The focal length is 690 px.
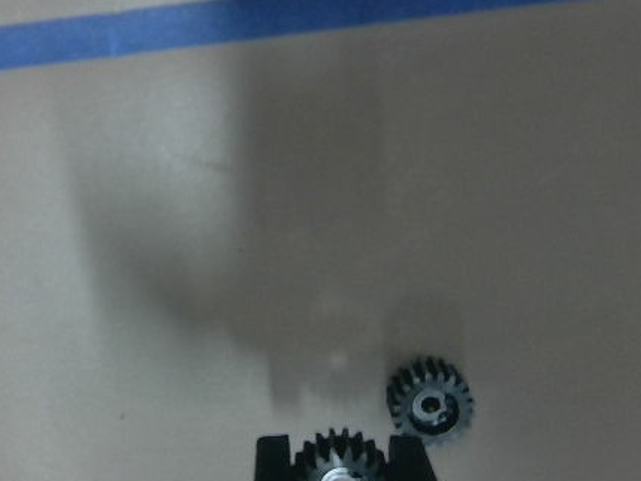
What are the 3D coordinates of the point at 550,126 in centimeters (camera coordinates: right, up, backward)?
(5.8, 2.9, -17.9)

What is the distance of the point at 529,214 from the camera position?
0.185 m

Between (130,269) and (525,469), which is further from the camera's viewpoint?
(525,469)

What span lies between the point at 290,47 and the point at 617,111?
84mm

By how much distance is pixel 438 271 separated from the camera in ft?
0.613

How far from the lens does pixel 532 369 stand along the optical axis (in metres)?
0.196

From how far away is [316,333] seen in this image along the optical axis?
0.189m

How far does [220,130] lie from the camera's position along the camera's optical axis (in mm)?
174

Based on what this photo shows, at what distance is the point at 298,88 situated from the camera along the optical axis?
0.564 feet

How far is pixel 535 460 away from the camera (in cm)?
20.4

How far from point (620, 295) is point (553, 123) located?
0.051 meters

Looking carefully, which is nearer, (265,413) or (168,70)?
(168,70)

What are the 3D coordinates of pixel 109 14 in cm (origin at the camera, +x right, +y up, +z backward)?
(-5.1, 5.5, -16.4)

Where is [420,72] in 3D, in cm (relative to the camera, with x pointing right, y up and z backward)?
(2.5, 4.2, -17.3)

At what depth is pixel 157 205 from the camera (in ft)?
0.582

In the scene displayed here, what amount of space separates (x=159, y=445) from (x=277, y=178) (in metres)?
0.084

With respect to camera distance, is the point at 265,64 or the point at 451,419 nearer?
the point at 265,64

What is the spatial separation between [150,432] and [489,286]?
0.102 metres

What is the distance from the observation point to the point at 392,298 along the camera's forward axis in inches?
7.40

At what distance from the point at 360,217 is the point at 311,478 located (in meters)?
0.067

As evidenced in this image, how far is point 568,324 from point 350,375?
0.200ft
